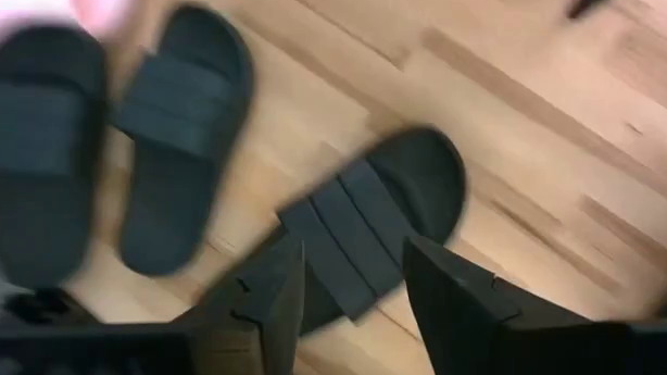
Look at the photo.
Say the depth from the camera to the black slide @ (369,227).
26.8 centimeters
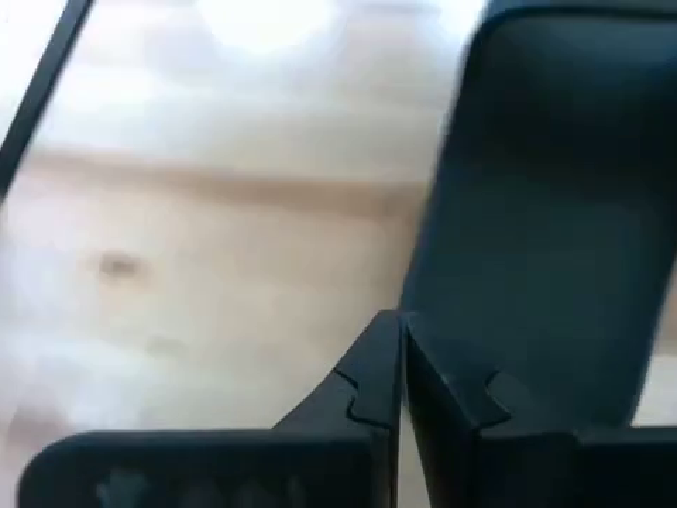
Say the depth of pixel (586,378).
14.3 centimeters
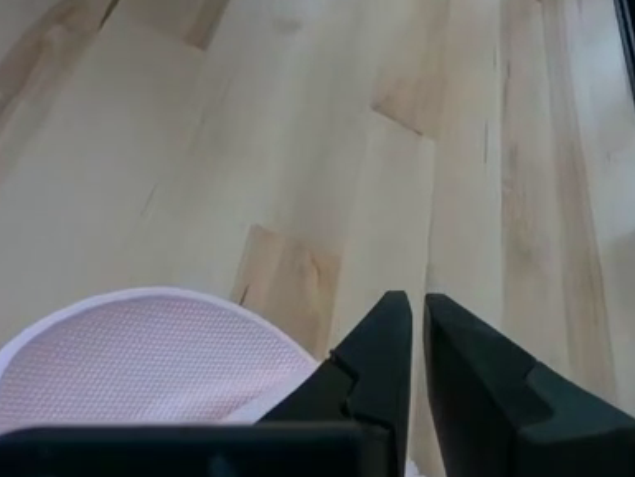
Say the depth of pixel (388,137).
28.5 centimeters
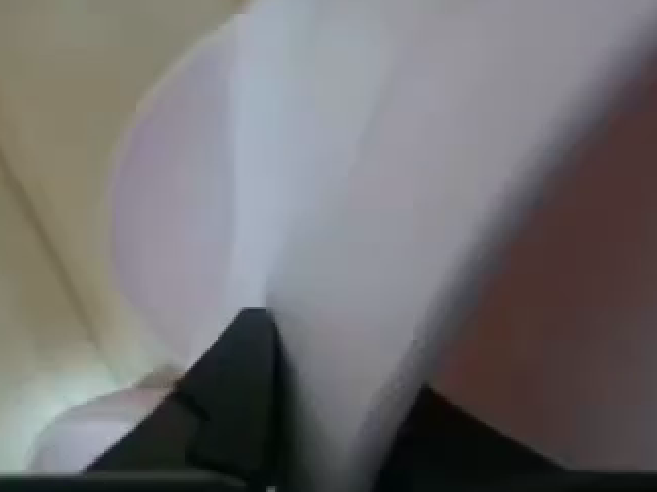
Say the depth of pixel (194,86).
16.8 centimeters
